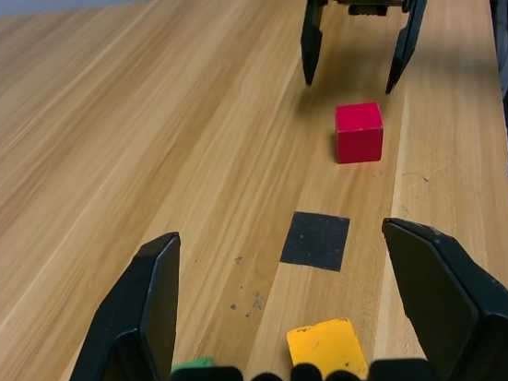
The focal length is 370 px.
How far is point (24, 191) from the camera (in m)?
0.431
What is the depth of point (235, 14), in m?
0.628
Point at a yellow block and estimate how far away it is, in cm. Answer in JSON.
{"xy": [325, 345], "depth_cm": 21.3}
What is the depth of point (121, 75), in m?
0.565
